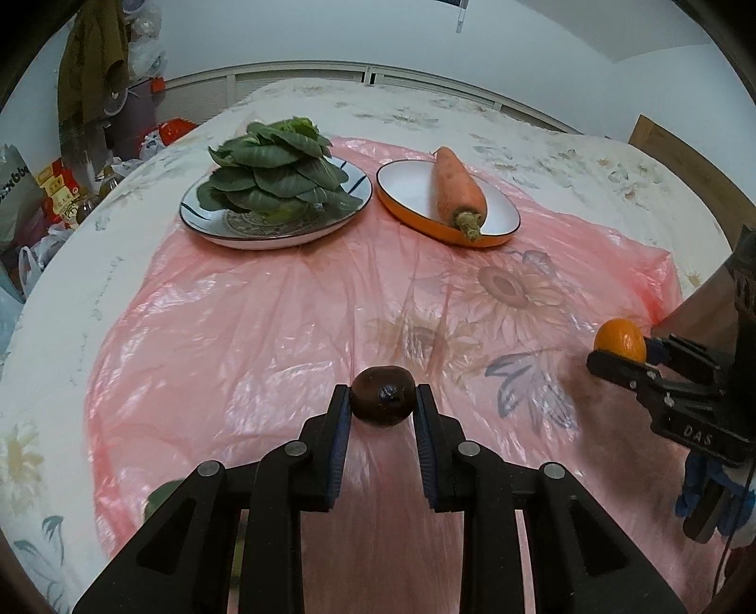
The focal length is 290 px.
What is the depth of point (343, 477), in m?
0.125
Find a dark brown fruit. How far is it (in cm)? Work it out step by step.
Location: (383, 397)
Edges: (350, 396), (416, 396)
Size in the image = 416 − 350 = 66 px
True size ≈ 2.6 cm
Depth = focal length × true size ÷ size in the image = 290 × 2.6 ÷ 66 = 11.4 cm
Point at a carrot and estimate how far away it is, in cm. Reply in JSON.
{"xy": [459, 184], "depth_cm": 25.2}
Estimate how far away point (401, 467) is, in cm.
13.3
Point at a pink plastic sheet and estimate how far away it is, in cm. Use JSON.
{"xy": [236, 331], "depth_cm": 16.1}
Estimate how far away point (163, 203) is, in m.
0.242
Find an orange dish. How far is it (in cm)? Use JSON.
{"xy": [411, 189], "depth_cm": 30.7}
